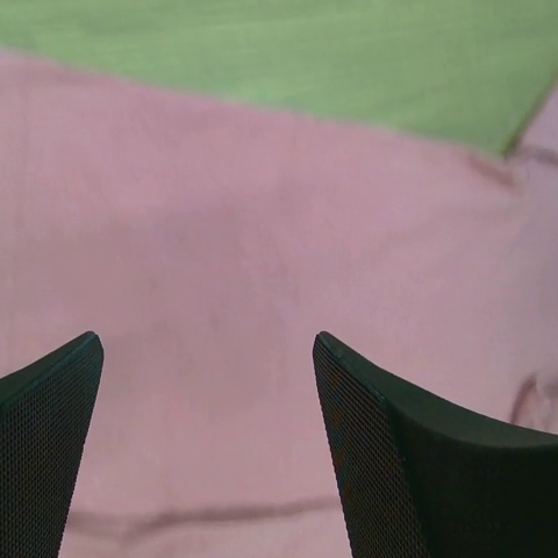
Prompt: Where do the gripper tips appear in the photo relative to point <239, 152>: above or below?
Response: Below

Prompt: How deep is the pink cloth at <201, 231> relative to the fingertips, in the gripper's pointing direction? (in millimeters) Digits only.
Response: 131

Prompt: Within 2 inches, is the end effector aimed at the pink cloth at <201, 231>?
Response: No

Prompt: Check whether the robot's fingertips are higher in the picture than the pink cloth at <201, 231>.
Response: No

